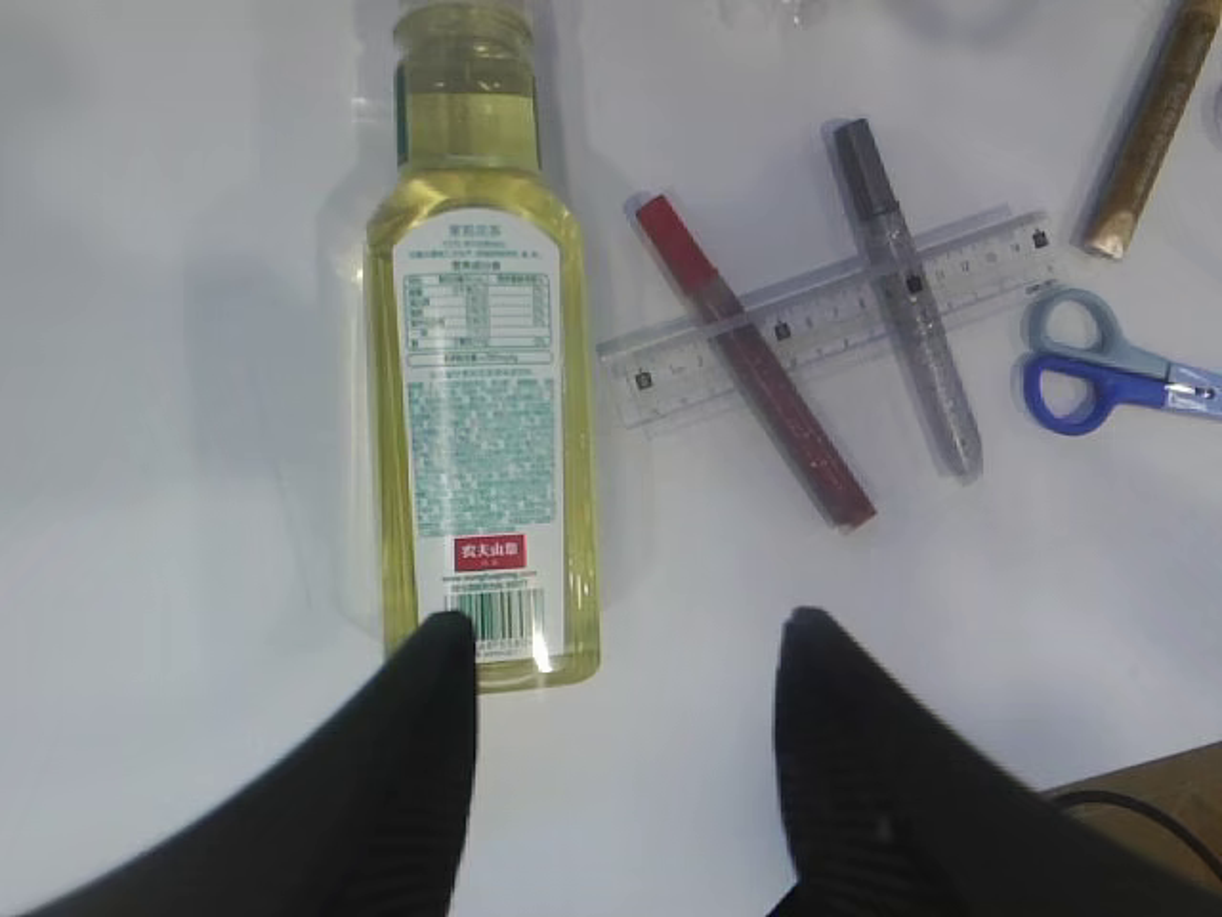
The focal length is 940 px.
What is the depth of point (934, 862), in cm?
6.9
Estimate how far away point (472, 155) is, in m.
0.26
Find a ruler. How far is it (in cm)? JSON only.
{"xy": [990, 262], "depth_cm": 32.8}
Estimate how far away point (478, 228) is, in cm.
24.6
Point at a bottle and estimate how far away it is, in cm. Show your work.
Position in the image: (472, 262)
Opposite edges: (372, 349), (587, 339)
Size in the image = √((587 − 372)² + (349 − 339)²) = 215 px
Real size ≈ 5.8 cm
Depth = focal length × real size / size in the image = 940 × 5.8 / 215 = 25.4 cm
